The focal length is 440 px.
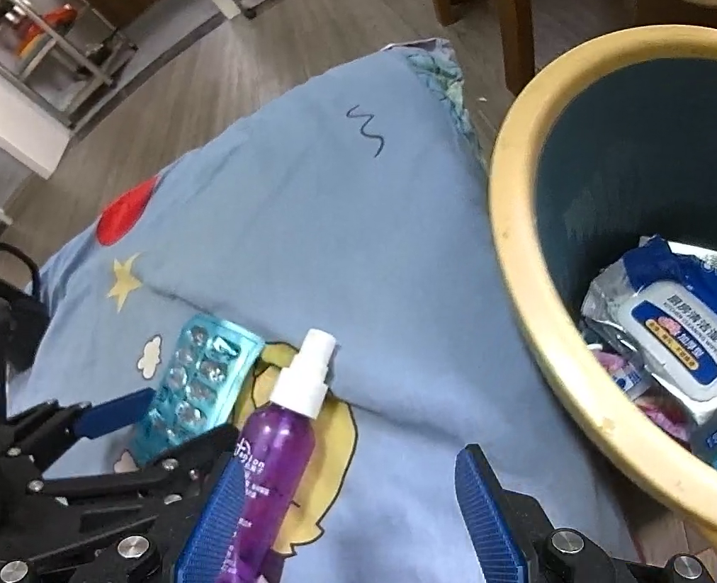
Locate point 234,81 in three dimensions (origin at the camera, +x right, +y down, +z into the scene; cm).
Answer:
(-30.8, -54.6, 99.3)

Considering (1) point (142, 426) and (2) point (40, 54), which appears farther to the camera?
(2) point (40, 54)

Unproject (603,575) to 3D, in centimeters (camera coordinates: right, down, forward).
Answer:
(4.5, 4.9, 5.7)

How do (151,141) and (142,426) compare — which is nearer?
(142,426)

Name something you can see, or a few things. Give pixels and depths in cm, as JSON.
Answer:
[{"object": "bottle", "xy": [280, 449], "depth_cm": 17.0}, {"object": "yellow-rimmed bin", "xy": [514, 236], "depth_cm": 15.2}]

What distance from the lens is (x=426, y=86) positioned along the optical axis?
0.272 meters

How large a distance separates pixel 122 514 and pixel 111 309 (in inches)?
9.24

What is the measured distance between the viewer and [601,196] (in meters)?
0.243

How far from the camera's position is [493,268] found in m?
0.183

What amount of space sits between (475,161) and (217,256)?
0.550ft

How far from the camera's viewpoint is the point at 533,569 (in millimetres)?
65

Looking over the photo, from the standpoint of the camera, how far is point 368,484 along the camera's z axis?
16.3 centimetres

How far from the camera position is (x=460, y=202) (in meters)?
0.207

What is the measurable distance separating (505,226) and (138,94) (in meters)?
1.741

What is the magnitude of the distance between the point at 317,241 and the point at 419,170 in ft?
0.220

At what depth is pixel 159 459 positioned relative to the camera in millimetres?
162

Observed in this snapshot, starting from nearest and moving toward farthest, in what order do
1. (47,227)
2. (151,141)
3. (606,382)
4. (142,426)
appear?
(606,382) → (142,426) → (151,141) → (47,227)

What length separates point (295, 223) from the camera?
0.251 m
